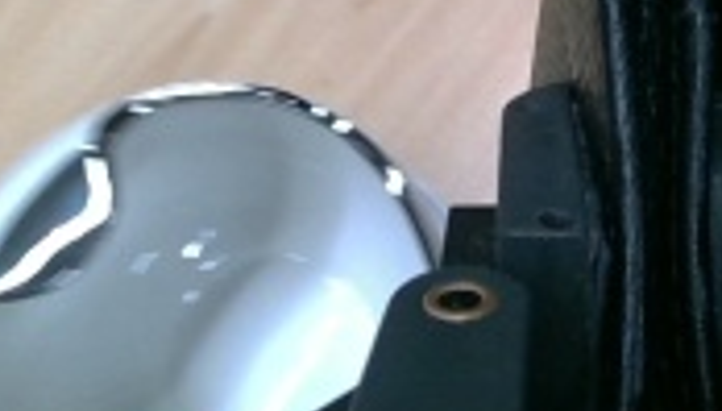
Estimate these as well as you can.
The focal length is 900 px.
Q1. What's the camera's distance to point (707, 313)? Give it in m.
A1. Around 0.076 meters.

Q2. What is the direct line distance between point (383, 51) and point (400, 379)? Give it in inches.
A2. About 12.0 inches apart.

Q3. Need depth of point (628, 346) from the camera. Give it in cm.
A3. It's 7.6 centimeters away.

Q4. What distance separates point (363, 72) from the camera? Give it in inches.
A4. It's about 14.3 inches away.

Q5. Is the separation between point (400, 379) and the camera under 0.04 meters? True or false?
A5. false

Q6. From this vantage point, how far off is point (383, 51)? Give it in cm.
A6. Maybe 36.3 centimeters.

